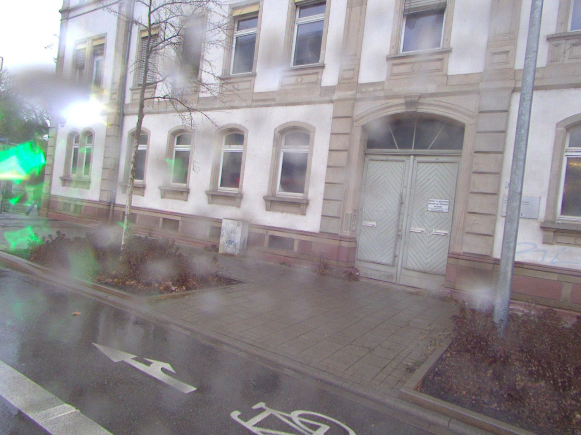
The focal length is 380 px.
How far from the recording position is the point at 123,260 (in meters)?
7.82

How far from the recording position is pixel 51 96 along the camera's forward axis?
604 inches

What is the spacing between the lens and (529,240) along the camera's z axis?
7.49 meters

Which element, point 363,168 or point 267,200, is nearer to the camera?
point 363,168

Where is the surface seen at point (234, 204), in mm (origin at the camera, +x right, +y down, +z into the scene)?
(-1741, -384, 12014)

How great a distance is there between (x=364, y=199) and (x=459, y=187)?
7.83 ft

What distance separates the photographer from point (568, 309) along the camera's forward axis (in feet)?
23.3

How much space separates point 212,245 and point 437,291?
23.0ft

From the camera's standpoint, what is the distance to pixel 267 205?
11.3 m

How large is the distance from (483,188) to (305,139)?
4963mm

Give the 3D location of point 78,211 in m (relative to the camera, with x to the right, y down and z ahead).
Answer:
(-9.19, -0.25, 16.92)

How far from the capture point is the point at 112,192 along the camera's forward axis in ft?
50.9

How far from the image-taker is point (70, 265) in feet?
24.3

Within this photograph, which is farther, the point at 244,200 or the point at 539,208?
the point at 244,200

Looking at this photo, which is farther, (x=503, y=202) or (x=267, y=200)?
(x=267, y=200)

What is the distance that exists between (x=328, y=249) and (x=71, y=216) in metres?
12.7

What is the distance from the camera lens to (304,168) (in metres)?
10.8

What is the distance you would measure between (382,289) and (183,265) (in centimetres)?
434

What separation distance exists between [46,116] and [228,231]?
9604 millimetres

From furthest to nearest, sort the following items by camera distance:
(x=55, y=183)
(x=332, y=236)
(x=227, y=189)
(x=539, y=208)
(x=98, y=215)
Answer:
1. (x=55, y=183)
2. (x=98, y=215)
3. (x=227, y=189)
4. (x=332, y=236)
5. (x=539, y=208)

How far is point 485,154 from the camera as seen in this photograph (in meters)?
8.07

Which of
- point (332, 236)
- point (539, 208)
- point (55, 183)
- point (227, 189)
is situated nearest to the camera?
point (539, 208)

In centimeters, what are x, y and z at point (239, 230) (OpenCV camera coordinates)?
(-148, 38, 1131)
